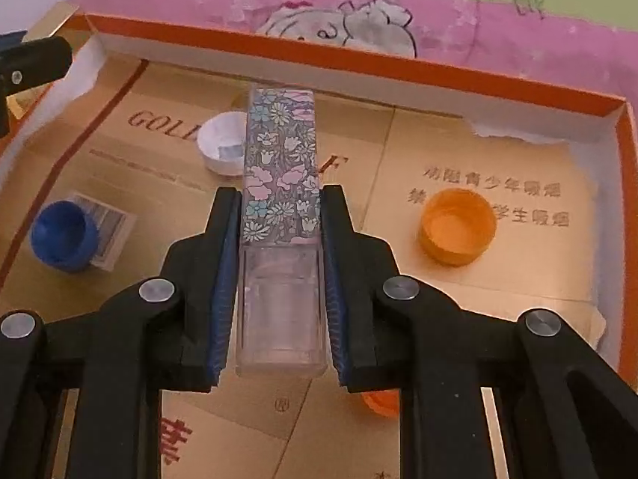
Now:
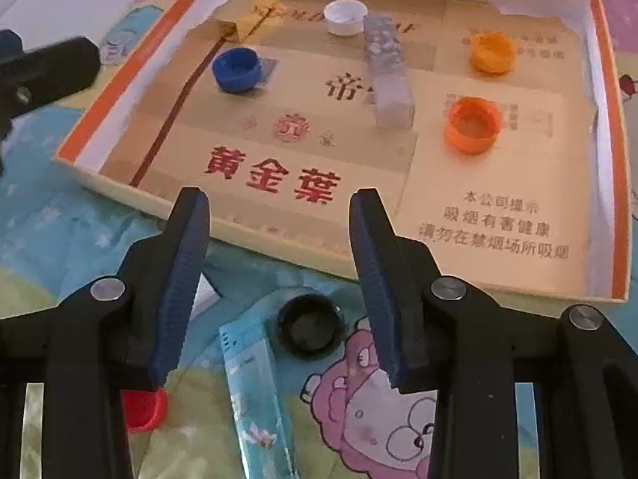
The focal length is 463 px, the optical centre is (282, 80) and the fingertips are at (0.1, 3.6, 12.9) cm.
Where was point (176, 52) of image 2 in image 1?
[9, 175]
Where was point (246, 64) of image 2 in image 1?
[80, 225]
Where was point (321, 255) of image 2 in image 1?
out of view
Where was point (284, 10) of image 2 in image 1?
[155, 116]
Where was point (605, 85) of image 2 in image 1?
[625, 276]
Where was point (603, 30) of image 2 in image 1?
[635, 175]
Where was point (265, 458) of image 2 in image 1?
out of view
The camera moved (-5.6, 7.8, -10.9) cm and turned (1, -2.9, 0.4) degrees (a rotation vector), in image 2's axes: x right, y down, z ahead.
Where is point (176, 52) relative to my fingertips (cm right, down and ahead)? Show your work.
Same point in image 1: (9, 175)
Lens distortion: too large to triangulate
Depth ≈ 32.6 cm
Right of the camera = (x − centre x) × depth / focal length = (176 − 282) × 32.6 / 463 = -7.5 cm
Down from the camera = (y − centre y) × depth / focal length = (52 − 80) × 32.6 / 463 = -2.0 cm
Offset = (right, down, depth) − fingertips = (-7.5, -2.0, 32.6) − (0.1, 3.6, 12.9) = (-7.6, -5.6, 19.7) cm
Between the fingers? no
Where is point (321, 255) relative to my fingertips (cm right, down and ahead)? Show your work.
Same point in image 1: out of view, so can't triangulate
Depth ≈ 18.6 cm
Right of the camera ≈ 1.7 cm
Down from the camera ≈ 7.4 cm
Offset = (right, down, depth) − fingertips = (1.7, 7.4, 18.6) − (0.1, 3.6, 12.9) = (1.6, 3.8, 5.7) cm
Between the fingers? no
